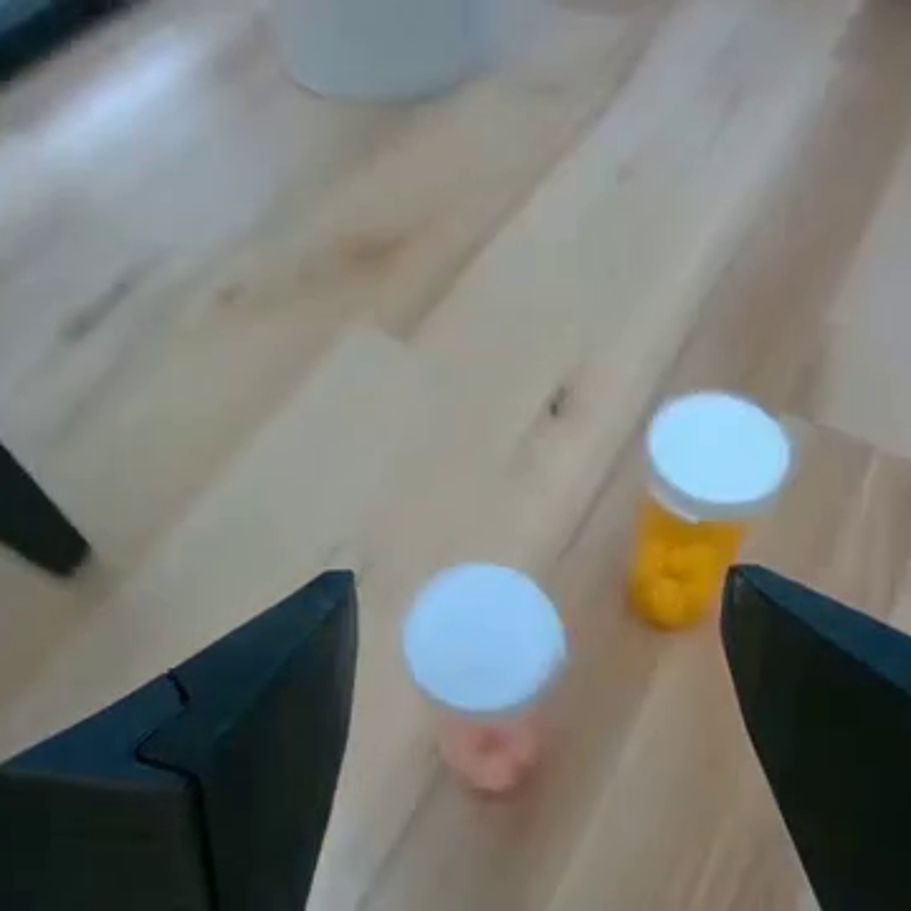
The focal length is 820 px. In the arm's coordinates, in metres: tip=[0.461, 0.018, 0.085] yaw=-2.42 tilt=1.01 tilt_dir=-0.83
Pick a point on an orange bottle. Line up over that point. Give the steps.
Orange bottle: at (704, 502)
Where the gripper would land: (532, 684)
Gap right in the picture ≈ 0.033 m
Gap up in the picture ≈ 0.035 m
Picture right, in the arm's axes = (cos(yaw), sin(yaw)) = (cos(-2.42), sin(-2.42)) = (-0.751, -0.661)
Picture up, in the arm's axes = (-sin(yaw), cos(yaw)) = (0.661, -0.751)
Move = gap right × picture right + gap up × picture up = 0.033 × (-0.751, -0.661) + 0.035 × (0.661, -0.751) = (-0.002, -0.048) m
Goal = tip + move = (0.461, 0.018) + (-0.002, -0.048) = (0.459, -0.030) m
Length of the move = √((-0.002)² + (-0.048)²) = 0.048 m
Lined up already (within 0.02 m)? 0.048 ≥ 0.02, so no
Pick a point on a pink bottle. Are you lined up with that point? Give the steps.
Pink bottle: at (487, 671)
Where the gripper would land: (532, 684)
Gap right in the picture ≈ -0.007 m
Gap up in the picture ≈ 0.002 m
Picture right, in the arm's axes = (cos(yaw), sin(yaw)) = (cos(-2.42), sin(-2.42)) = (-0.751, -0.661)
Picture up, in the arm's axes = (-sin(yaw), cos(yaw)) = (0.661, -0.751)
Move = gap right × picture right + gap up × picture up = -0.007 × (-0.751, -0.661) + 0.002 × (0.661, -0.751) = (0.007, 0.003) m
Goal = tip + move = (0.461, 0.018) + (0.007, 0.003) = (0.468, 0.021) m
Length of the move = √(0.007² + 0.003²) = 0.008 m
Lined up (within 0.02 m)? 0.008 < 0.02, so yes
